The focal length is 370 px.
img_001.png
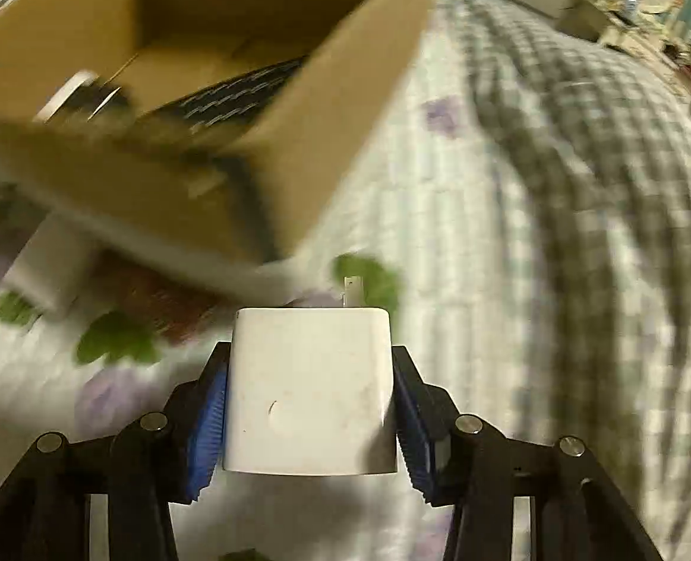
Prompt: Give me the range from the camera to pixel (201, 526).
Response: 10.7 cm

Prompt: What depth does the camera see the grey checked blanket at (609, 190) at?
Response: 14.7 cm

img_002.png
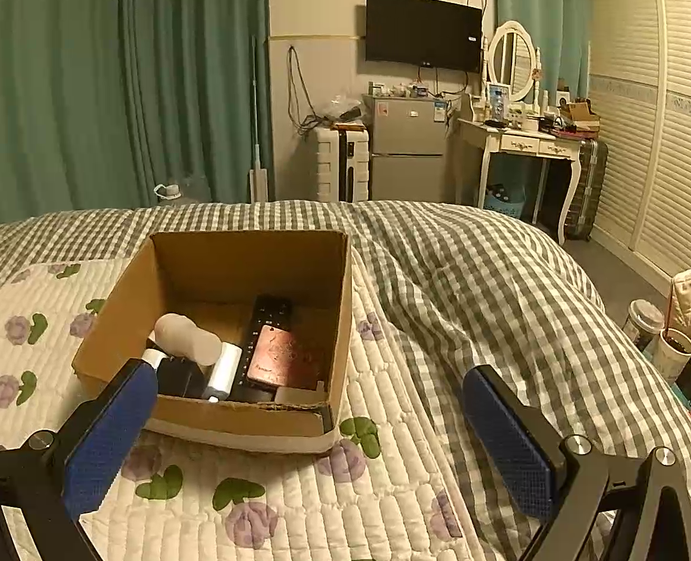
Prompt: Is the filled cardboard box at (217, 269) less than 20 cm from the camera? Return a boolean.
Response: False

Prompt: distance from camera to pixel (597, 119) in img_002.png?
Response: 173.8 cm

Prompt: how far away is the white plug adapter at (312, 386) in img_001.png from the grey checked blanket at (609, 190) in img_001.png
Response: 16.9 cm

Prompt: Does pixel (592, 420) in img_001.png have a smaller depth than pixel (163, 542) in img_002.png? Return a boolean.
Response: True

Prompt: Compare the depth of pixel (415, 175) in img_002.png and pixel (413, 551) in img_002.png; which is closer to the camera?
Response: Pixel (413, 551) in img_002.png

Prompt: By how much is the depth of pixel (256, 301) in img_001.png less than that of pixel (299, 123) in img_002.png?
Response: 187.6 cm

